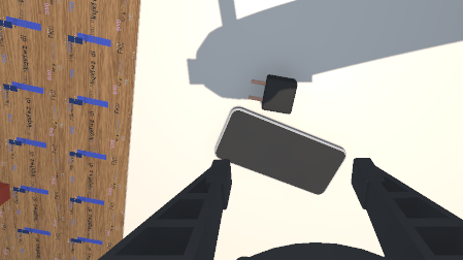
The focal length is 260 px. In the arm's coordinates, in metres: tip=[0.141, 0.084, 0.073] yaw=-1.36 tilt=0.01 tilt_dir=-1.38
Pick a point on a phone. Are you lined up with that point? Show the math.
Phone: at (278, 151)
Going straight down, the gripper lands at: (278, 82)
Error right in the image: about 0.000 m
Error up in the image: about -0.090 m
Image right, in the arm's axes = (cos(yaw), sin(yaw)) = (cos(-1.36), sin(-1.36)) = (0.209, -0.978)
Image up, in the arm's axes = (-sin(yaw), cos(yaw)) = (0.978, 0.209)
Move = error right * image right + error up * image up = 0.000 * (0.209, -0.978) + (-0.090) * (0.978, 0.209) = (-0.088, -0.019) m
Goal = tip + move = (0.141, 0.084) + (-0.088, -0.019) = (0.053, 0.065) m
Length of the move = sqrt((-0.088)^2 + (-0.019)^2) = 0.090 m
Lined up (within 0.02 m)? 0.090 >= 0.02, so no
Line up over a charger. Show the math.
Charger: at (276, 94)
Going straight down, the gripper lands at: (278, 82)
Error right in the image: about -0.002 m
Error up in the image: about -0.013 m
Image right, in the arm's axes = (cos(yaw), sin(yaw)) = (cos(-1.36), sin(-1.36)) = (0.209, -0.978)
Image up, in the arm's axes = (-sin(yaw), cos(yaw)) = (0.978, 0.209)
Move = error right * image right + error up * image up = -0.002 * (0.209, -0.978) + (-0.013) * (0.978, 0.209) = (-0.013, -0.001) m
Goal = tip + move = (0.141, 0.084) + (-0.013, -0.001) = (0.128, 0.083) m
Length of the move = sqrt((-0.013)^2 + (-0.001)^2) = 0.013 m
Lined up to begin with (within 0.02 m)? 0.013 < 0.02, so yes
